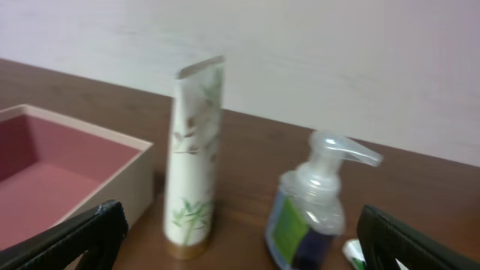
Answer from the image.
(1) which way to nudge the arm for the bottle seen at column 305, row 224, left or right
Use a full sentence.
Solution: From the hand's current position, the bottle seen at column 305, row 224 is to the right.
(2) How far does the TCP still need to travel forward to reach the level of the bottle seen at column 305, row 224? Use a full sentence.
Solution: Along the gripper's pointing direction, the bottle seen at column 305, row 224 lies ahead of the fingertips by 3.6 inches.
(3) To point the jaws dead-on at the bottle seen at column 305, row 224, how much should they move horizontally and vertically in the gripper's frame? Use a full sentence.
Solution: To center the bottle seen at column 305, row 224 on the tool axis, the gripper moves 2.4 inches to the right and 3.6 inches down.
